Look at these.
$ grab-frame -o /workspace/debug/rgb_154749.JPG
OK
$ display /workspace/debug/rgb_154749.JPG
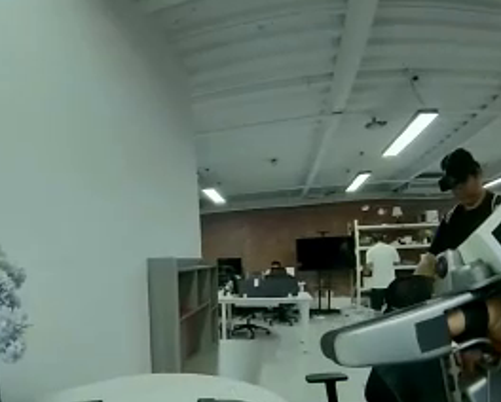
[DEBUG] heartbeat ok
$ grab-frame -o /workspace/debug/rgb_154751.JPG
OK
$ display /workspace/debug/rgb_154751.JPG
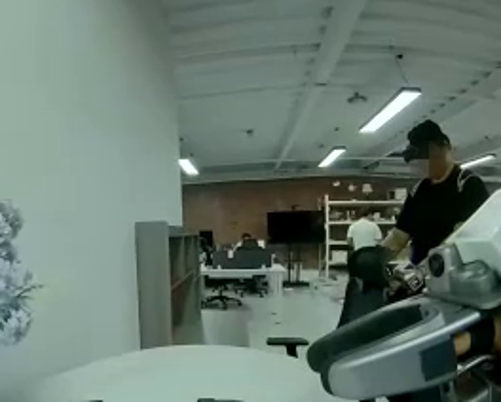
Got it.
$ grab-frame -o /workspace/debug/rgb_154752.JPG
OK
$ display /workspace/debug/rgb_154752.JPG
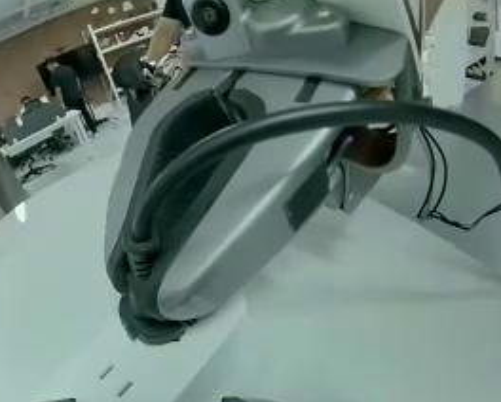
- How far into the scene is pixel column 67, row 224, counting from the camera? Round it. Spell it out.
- Twenty-seven centimetres.
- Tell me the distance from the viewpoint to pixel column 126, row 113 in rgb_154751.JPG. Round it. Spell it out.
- One hundred thirteen centimetres.
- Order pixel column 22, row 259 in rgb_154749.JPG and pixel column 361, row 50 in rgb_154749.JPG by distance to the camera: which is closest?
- Pixel column 22, row 259 in rgb_154749.JPG.
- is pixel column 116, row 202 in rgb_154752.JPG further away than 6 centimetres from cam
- Yes.
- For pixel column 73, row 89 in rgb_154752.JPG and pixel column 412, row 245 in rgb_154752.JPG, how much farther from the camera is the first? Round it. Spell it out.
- Three hundred eighty-one centimetres.
